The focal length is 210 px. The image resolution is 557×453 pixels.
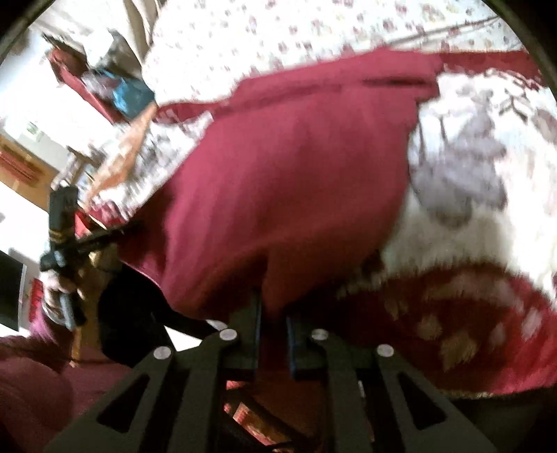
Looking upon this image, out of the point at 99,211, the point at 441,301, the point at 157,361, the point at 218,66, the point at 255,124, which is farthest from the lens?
the point at 99,211

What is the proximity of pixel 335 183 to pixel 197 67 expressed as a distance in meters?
0.71

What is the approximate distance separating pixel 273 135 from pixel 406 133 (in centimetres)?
14.1

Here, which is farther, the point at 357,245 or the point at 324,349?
the point at 357,245

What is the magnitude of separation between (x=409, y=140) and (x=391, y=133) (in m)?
0.02

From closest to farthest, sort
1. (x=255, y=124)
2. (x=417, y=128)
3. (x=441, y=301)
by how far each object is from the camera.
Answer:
(x=441, y=301) < (x=417, y=128) < (x=255, y=124)

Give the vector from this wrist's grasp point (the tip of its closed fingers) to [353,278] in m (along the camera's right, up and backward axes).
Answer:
(0.062, 0.006, -0.019)

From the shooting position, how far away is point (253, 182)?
19.8cm

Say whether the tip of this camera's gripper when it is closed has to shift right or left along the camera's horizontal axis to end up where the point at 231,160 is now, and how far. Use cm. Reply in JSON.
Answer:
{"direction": "left", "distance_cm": 4.7}

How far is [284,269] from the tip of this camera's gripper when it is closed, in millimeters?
25

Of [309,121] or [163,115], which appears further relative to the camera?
[163,115]

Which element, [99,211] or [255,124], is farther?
[99,211]

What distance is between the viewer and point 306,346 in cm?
7.7

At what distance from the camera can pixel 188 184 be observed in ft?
0.92

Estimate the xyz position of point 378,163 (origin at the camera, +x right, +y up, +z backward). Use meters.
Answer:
(0.086, 0.058, -0.145)

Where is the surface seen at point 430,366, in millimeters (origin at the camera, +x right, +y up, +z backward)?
(103, -82, -87)

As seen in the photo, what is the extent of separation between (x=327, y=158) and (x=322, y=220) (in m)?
0.06

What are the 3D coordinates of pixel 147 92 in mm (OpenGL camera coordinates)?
(-677, 809, -833)

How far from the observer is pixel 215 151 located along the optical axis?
0.947ft

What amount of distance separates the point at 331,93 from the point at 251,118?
4.92 inches

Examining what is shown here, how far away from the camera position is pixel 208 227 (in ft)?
0.69

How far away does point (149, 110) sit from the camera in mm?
632

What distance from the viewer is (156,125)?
22.59 inches

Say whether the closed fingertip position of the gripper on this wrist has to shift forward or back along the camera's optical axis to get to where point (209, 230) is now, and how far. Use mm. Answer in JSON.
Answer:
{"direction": "forward", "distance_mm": 78}

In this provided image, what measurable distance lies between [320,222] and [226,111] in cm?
32.4

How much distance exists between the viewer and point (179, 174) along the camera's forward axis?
0.32 m

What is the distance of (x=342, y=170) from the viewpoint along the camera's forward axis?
160 millimetres
